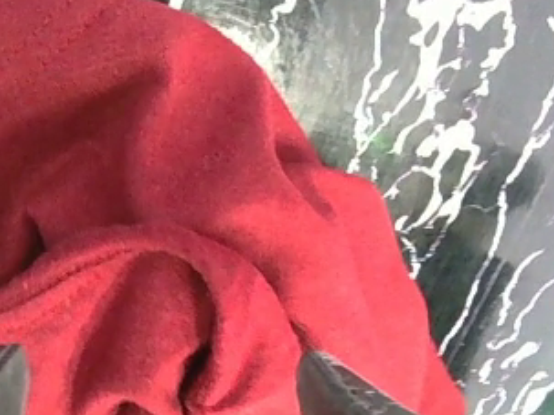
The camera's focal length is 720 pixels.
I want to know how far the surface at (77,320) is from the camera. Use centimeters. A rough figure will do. about 17 centimeters
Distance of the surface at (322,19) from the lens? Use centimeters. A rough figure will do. about 22 centimeters
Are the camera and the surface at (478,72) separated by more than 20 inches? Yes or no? no
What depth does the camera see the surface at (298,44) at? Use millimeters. about 220 millimeters
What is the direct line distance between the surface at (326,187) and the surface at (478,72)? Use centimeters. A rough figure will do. about 8 centimeters
